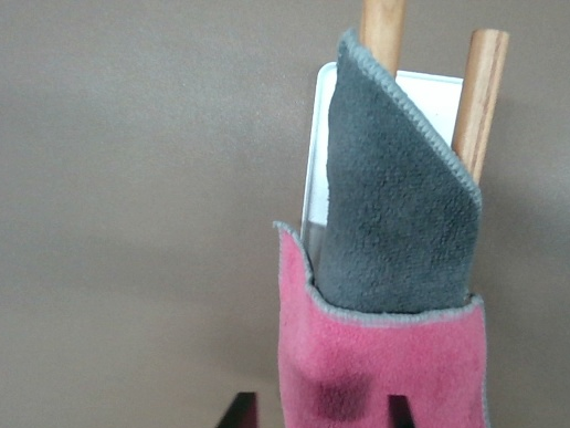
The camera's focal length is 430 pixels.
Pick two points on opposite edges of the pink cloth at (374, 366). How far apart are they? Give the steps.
Real size ≈ 9.1 cm
Edges: (280, 372), (485, 359)
Size in the image = √((485 − 280)² + (372 − 359)²) = 205 px
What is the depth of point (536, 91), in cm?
26.7
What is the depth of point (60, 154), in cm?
28.6
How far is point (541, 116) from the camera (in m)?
0.270
